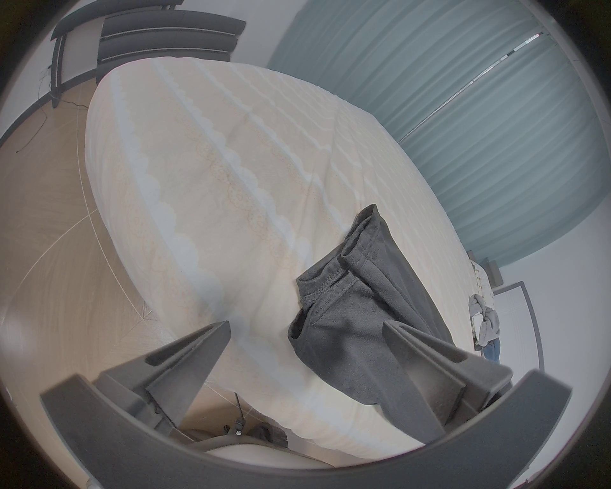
Query: Answer this for the image: the surface at x=262, y=310 closer to the camera than the surface at x=247, y=120? Yes or no?
Result: Yes.
Query: Please give distance of the surface at x=168, y=310 from the surface at x=262, y=310. In cm, please. Reply in plain English.
Result: It's about 5.9 cm.
Query: In this picture, how far from the camera is the surface at x=316, y=357 in cm? Reply in plain English.
Result: It's roughly 10.4 cm from the lens.
Query: For the surface at x=239, y=200 and the surface at x=168, y=310, which is farther from the camera? Reply in plain English.
Result: Farther: the surface at x=239, y=200
Query: What's the 3D distance the surface at x=239, y=200 to the surface at x=329, y=171 in cm? Reply in plain English.
Result: Looks like 14.4 cm.
Query: Please tell me the depth of the surface at x=349, y=227 as seen from the camera. In cm, please. Reply in plain English.
Result: I'd say 19.2 cm.
